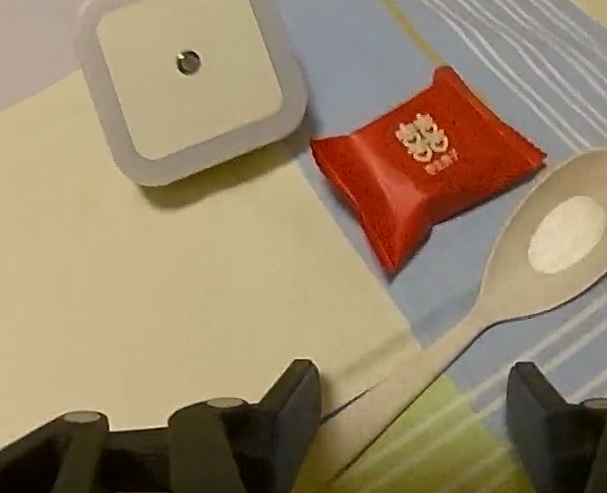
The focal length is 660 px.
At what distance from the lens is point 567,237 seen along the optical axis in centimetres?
18.3

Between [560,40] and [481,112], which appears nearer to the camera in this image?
[481,112]

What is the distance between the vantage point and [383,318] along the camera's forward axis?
0.186 m

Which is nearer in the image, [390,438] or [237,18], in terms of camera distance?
[390,438]

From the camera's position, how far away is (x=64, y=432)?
94mm

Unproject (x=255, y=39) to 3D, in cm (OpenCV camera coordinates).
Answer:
(-1.6, -6.4, 19.8)

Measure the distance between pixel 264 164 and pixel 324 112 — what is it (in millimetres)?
30

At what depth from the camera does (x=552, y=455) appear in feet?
0.329

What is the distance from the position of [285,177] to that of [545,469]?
0.445 ft

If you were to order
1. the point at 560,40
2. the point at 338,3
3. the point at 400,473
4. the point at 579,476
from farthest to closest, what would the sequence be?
the point at 338,3, the point at 560,40, the point at 400,473, the point at 579,476

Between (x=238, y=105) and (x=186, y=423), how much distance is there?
12.0 cm

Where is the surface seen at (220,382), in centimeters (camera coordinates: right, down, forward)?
(-2.4, 3.8, 18.1)

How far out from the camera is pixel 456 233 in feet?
0.650

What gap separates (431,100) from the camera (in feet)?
0.654

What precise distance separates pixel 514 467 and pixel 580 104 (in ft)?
0.446

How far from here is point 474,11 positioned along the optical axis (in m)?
0.252

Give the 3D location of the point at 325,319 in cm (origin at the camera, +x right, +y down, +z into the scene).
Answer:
(0.6, 2.1, 18.8)

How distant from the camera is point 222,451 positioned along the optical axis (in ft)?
0.298

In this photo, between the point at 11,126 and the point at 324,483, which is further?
the point at 11,126

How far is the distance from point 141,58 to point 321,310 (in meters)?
0.093

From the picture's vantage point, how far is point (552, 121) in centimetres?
21.9

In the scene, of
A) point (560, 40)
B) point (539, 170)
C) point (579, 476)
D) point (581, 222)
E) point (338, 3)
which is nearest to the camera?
point (579, 476)

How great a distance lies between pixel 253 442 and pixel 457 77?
15.0 cm
